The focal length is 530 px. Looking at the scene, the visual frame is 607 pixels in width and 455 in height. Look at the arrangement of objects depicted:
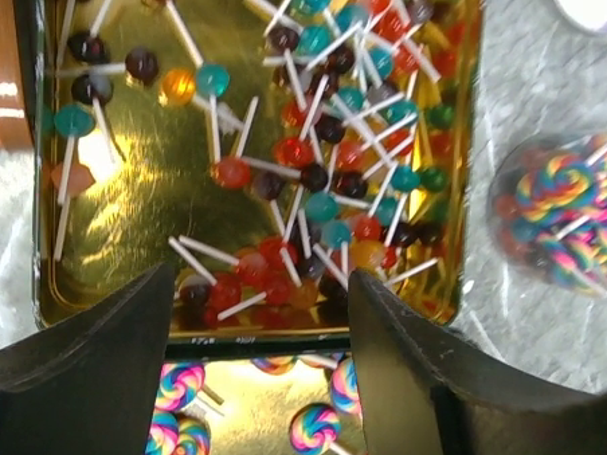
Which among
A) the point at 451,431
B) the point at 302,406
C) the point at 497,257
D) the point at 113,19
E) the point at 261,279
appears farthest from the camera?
the point at 497,257

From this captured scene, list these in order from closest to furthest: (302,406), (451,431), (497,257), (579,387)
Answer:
(451,431), (302,406), (497,257), (579,387)

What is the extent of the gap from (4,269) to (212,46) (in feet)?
0.429

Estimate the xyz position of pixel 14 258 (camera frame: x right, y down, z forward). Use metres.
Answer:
(-0.123, 0.013, 0.217)

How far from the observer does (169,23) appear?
0.218 m

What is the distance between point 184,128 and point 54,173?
58 millimetres

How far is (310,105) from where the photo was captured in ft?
0.785

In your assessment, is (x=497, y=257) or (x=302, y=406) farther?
(x=497, y=257)

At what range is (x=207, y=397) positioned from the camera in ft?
0.805

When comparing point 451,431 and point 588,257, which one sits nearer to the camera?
point 451,431

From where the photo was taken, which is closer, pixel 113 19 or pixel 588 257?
pixel 113 19

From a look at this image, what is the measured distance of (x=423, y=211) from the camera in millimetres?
257

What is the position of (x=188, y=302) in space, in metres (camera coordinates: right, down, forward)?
(-0.050, 0.033, 0.227)

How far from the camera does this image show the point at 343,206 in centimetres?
25.1

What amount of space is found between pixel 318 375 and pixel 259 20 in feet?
0.554

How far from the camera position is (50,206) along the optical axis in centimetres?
19.4

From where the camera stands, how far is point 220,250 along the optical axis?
23.9 cm

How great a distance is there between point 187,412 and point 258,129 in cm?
13.5

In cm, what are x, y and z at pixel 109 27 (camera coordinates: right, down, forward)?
(-8.0, -8.2, 21.0)

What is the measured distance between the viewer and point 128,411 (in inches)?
4.23

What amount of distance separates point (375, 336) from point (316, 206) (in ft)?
0.465

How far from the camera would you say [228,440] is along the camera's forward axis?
253mm

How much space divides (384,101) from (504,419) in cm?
21.4
